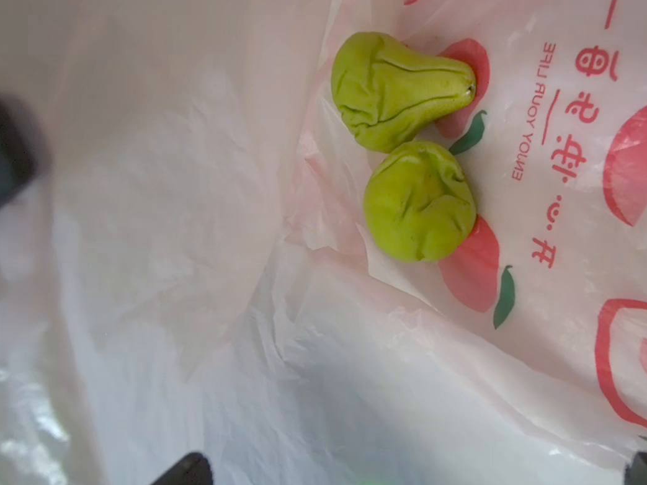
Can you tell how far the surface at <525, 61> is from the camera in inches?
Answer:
7.7 in.
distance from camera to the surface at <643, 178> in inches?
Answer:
6.0 in.
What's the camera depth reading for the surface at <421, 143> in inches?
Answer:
9.0 in.
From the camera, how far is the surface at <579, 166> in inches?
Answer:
7.0 in.
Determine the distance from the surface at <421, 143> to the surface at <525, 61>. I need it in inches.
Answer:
2.6 in.
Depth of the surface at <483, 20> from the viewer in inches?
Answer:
8.5 in.
